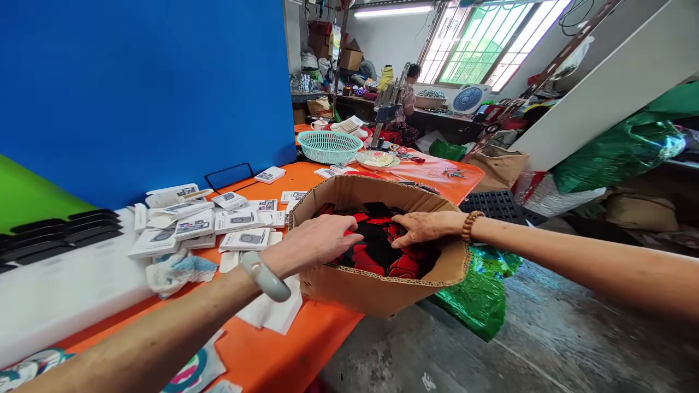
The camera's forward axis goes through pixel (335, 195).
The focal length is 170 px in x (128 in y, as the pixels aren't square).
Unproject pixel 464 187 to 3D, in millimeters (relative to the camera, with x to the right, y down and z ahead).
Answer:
(564, -47, 756)

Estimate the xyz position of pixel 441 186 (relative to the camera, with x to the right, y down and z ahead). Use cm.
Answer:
(45.0, -4.9, 73.5)

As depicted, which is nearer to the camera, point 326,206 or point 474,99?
point 326,206

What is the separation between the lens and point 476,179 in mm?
830

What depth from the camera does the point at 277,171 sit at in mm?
698

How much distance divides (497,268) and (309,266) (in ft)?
3.526

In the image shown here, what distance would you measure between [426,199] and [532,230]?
0.583 feet

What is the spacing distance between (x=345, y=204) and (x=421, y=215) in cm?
22.0

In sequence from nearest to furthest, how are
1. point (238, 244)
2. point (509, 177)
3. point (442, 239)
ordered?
point (442, 239) → point (238, 244) → point (509, 177)

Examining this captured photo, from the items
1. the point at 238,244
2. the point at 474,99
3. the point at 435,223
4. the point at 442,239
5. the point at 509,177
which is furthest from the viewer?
the point at 474,99

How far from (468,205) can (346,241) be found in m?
1.174

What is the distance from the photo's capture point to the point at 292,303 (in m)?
0.320

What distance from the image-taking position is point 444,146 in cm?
163.0

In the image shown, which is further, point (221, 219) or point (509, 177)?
point (509, 177)

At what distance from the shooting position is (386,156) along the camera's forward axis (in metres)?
0.822

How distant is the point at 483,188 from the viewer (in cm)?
148.3

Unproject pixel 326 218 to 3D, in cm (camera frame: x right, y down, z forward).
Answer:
(-1.3, 3.9, 22.5)

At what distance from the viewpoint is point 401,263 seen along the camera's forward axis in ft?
0.962

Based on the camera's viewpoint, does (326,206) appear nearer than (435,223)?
No

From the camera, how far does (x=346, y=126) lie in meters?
0.946

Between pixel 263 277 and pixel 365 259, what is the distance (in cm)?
20.2

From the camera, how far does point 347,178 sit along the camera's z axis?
373 millimetres

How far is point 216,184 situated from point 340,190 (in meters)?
0.464
